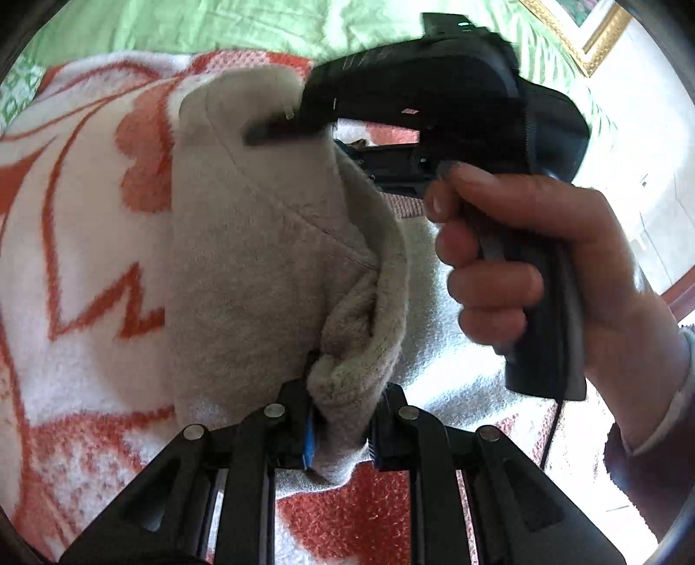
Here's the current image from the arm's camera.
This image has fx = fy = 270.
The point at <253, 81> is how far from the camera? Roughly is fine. It's 16 cm away.
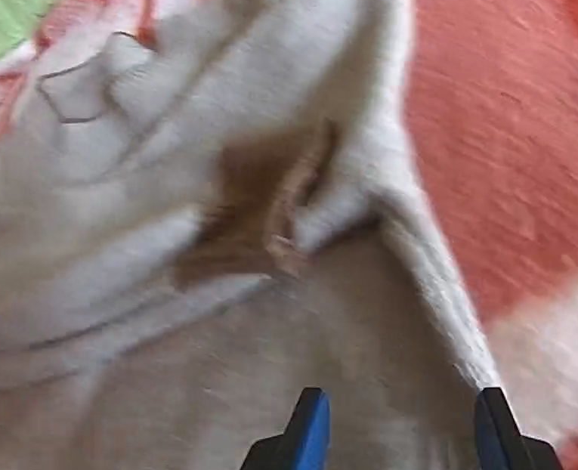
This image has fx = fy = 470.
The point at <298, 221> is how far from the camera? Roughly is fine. It's 18 cm away.
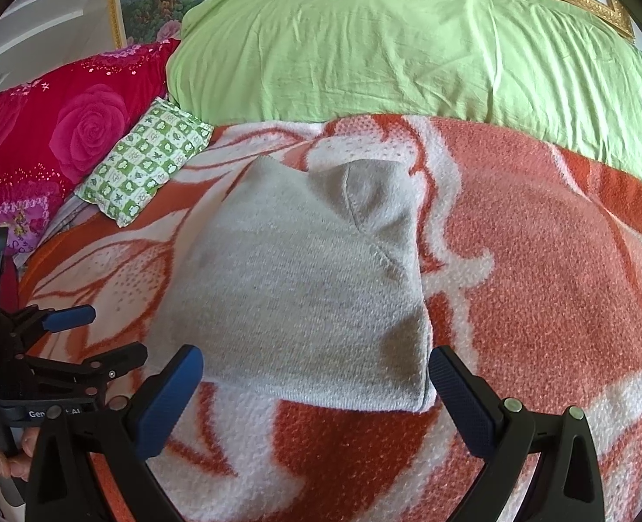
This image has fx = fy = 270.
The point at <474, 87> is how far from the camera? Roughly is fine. It's 30 cm away.
